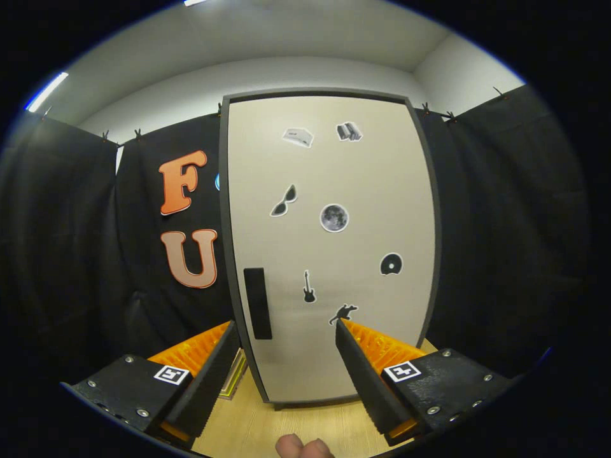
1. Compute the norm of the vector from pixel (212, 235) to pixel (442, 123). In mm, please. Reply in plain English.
Best guess: 1504mm.
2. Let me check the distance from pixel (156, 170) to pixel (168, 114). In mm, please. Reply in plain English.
Somewhere around 491mm.
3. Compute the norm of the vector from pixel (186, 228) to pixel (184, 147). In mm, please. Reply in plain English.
That's roughly 493mm.
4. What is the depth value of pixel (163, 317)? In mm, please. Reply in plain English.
855mm from the camera.
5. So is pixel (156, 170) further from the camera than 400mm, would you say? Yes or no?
yes
